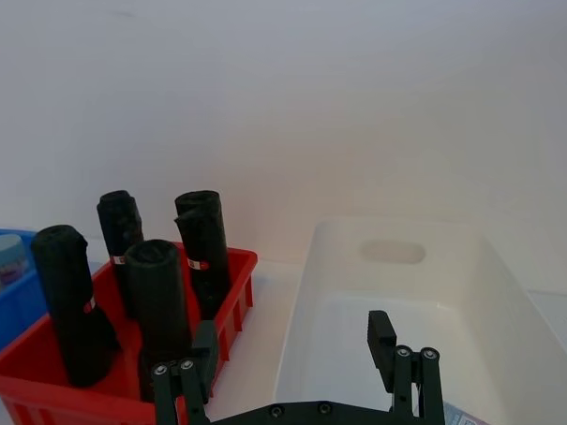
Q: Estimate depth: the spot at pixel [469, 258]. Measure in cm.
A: 41.9 cm
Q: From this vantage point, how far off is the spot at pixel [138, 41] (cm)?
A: 48.9 cm
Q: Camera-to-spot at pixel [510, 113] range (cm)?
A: 41.9 cm
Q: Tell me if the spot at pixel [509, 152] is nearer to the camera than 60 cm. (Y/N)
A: Y
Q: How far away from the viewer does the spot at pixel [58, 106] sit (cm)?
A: 55.8 cm
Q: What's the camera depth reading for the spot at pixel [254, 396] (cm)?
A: 36.2 cm
